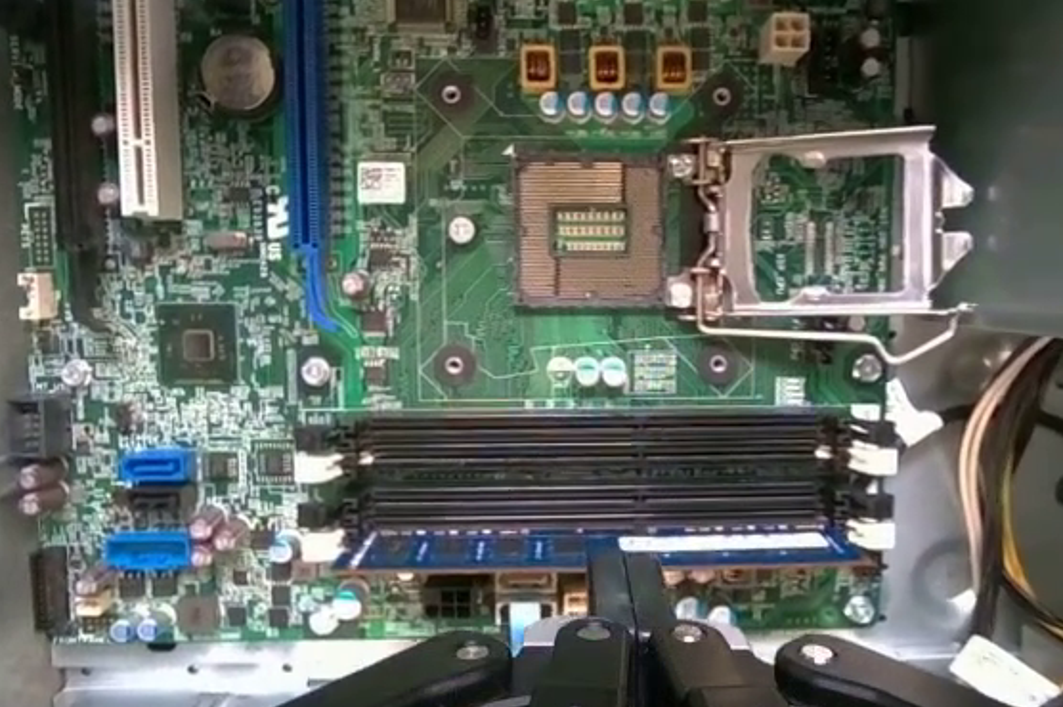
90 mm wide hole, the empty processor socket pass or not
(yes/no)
yes

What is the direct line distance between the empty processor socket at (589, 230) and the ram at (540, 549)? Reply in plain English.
Between the empty processor socket and the ram, the distance is 88 mm.

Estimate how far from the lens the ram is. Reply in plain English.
The ram appears at a camera distance of 200 mm.

